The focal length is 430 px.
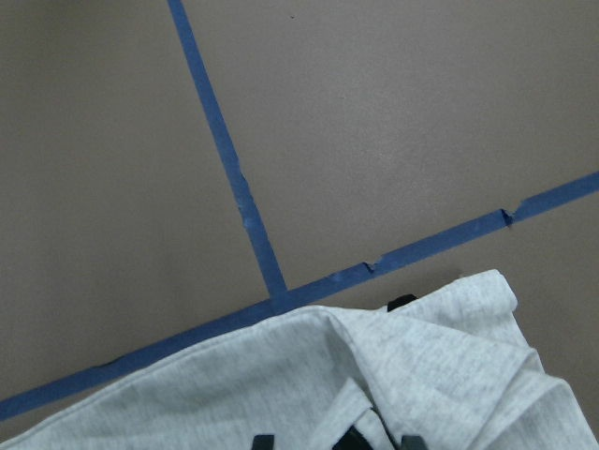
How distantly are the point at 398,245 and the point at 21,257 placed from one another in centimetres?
22.0

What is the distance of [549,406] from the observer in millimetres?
165

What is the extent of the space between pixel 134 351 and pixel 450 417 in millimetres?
159

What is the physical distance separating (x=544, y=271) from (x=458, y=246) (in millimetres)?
43

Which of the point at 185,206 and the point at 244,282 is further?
the point at 185,206

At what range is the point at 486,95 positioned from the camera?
10.23 inches

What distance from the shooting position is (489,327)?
0.187 m

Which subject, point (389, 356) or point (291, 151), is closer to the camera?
point (389, 356)

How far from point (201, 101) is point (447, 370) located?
21.9cm

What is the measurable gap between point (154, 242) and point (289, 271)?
0.081 metres

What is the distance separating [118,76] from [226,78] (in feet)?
0.257

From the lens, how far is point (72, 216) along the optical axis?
0.864 feet

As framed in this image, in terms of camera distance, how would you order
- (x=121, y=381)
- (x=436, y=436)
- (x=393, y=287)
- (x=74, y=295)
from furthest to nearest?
(x=74, y=295), (x=393, y=287), (x=121, y=381), (x=436, y=436)

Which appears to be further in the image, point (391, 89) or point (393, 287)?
point (391, 89)

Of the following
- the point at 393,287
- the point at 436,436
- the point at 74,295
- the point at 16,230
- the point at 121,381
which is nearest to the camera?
the point at 436,436

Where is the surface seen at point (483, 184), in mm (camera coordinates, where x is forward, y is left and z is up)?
(239, -101, 22)

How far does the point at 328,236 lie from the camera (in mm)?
238

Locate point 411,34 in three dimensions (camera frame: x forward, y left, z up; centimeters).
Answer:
(28.4, -7.3, 12.4)

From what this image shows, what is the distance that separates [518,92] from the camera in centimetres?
25.8

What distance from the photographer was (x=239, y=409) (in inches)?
7.53

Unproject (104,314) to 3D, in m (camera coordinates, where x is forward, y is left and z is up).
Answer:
(0.237, 0.108, -0.050)

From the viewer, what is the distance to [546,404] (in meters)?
0.165

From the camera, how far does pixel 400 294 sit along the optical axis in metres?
0.220
